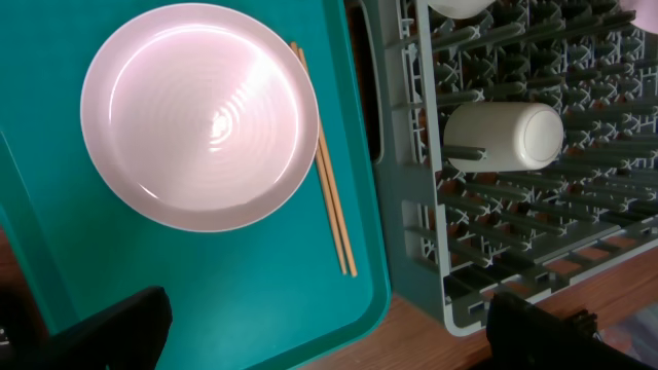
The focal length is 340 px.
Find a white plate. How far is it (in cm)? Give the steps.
Position in the image: (199, 117)
Opposite edges: (81, 117), (318, 117)
Apparent size = 318 - 81 = 237 px
Real size ≈ 18.6 cm
Distance = focal length × real size / apparent size = 340 × 18.6 / 237 = 26.7 cm
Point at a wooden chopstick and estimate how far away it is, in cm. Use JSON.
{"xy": [325, 169], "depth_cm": 33.7}
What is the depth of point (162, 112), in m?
0.276
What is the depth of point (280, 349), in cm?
35.0
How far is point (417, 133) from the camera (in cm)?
29.0
